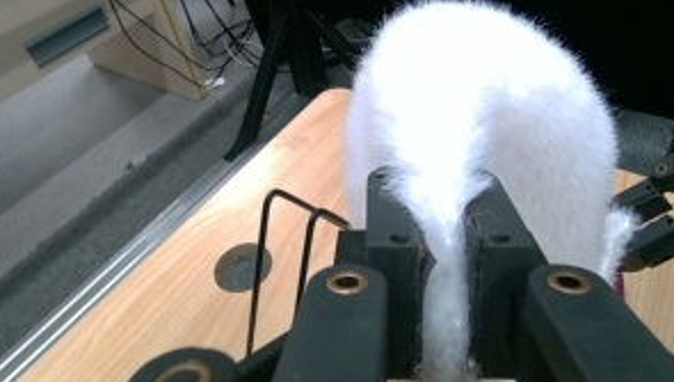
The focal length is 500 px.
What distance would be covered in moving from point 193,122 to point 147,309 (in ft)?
3.974

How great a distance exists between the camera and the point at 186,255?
1.468 feet

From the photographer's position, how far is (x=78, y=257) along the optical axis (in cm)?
124.7

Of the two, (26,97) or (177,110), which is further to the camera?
(26,97)

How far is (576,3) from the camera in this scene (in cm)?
105.5

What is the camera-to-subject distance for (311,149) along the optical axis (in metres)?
0.518

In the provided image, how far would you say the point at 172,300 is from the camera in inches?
16.43

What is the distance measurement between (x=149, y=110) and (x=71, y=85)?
15.16 inches

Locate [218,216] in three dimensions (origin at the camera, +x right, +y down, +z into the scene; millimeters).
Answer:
(-109, 23, 473)

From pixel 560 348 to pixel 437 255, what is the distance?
3.3 centimetres

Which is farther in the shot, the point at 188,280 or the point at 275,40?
the point at 275,40

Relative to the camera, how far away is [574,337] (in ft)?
0.189

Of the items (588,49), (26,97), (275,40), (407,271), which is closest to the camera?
(407,271)

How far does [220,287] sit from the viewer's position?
421mm

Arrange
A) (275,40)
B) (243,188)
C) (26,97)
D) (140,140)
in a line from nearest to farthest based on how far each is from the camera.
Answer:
(243,188) < (275,40) < (140,140) < (26,97)

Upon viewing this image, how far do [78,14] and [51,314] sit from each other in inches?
28.11

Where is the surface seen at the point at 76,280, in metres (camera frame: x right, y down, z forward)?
(-0.600, 0.205, 1.204)

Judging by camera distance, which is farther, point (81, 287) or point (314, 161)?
point (81, 287)

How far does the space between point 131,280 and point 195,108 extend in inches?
48.76

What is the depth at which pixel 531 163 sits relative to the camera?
12.9 centimetres

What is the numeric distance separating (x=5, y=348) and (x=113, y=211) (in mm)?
377

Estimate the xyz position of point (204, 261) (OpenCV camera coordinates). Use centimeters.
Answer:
(-11.3, 6.0, 43.9)

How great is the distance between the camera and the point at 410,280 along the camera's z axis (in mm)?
80
